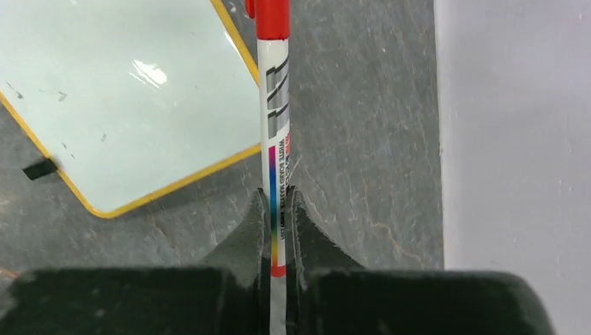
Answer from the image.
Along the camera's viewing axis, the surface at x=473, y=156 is 24.9 inches out.
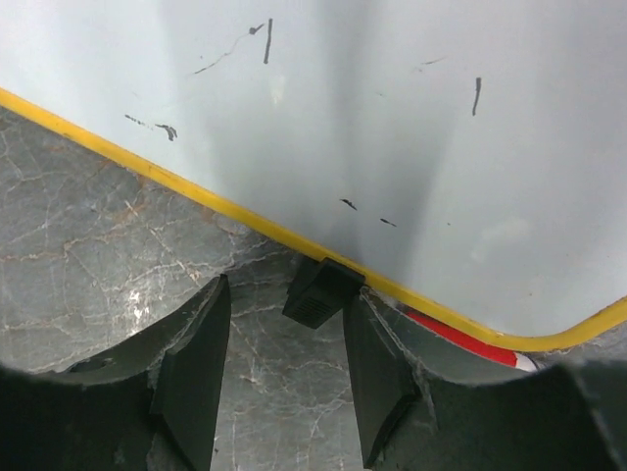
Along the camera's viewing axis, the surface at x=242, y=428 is 6.1 inches out.
